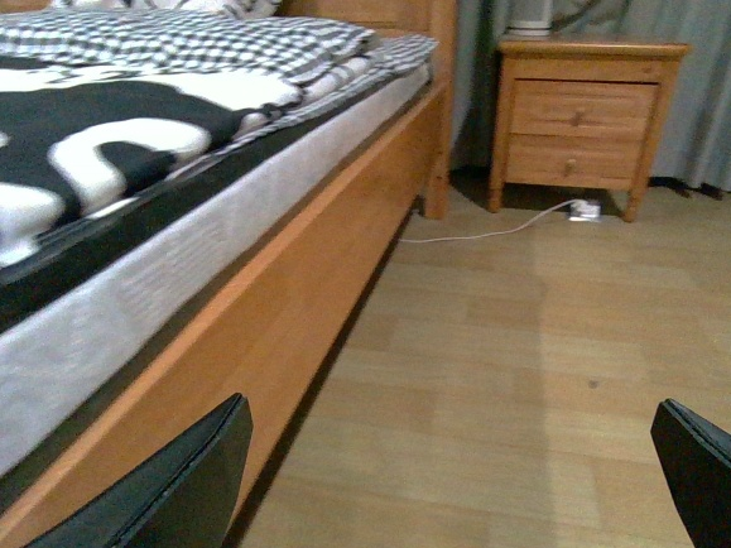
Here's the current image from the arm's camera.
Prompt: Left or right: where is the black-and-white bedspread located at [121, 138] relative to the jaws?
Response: Left

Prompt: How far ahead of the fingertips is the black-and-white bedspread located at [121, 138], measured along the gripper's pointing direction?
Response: Approximately 27.7 centimeters

